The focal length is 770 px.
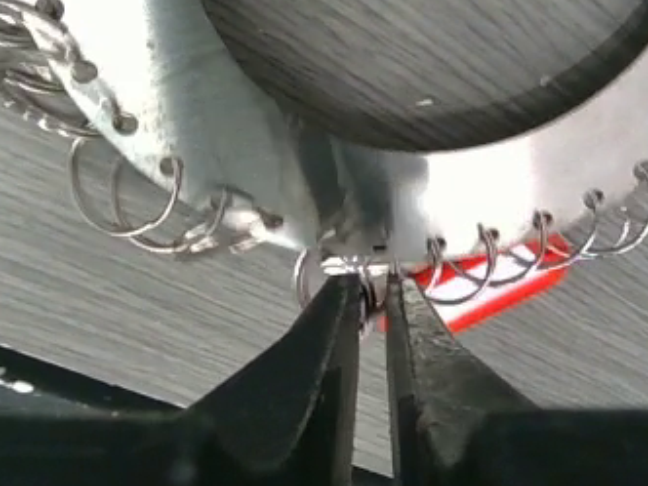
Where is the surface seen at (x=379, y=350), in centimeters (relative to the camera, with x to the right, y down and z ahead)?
(1.4, 2.7, 19.4)

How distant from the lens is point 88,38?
0.417 feet

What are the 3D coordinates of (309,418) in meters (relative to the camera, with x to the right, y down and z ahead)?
(-0.001, 0.018, 0.079)

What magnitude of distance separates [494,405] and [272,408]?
24mm

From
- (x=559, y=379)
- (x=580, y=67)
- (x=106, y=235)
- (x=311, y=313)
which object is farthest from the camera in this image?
(x=559, y=379)

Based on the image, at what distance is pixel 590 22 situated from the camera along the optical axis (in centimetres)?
13.6

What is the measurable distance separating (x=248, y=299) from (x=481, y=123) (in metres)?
0.067

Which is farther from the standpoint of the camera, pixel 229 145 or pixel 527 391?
pixel 527 391

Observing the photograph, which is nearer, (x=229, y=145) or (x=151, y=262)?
(x=229, y=145)

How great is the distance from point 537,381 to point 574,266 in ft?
0.146

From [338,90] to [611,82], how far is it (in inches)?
2.06

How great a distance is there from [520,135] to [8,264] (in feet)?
0.358

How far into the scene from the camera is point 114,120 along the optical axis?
0.452 ft

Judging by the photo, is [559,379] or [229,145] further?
[559,379]

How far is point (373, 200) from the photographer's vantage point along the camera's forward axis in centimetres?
15.6

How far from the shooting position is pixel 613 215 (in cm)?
16.5

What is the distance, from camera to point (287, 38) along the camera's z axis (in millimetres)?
135

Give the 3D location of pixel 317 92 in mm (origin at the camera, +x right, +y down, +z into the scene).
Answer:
(-1, -28, 143)

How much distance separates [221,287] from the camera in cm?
17.5

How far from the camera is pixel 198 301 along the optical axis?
178mm

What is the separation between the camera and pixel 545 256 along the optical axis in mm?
163

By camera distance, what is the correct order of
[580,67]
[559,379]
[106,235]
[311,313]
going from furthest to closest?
[559,379] > [106,235] > [580,67] > [311,313]

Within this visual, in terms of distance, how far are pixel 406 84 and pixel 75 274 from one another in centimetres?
8.2
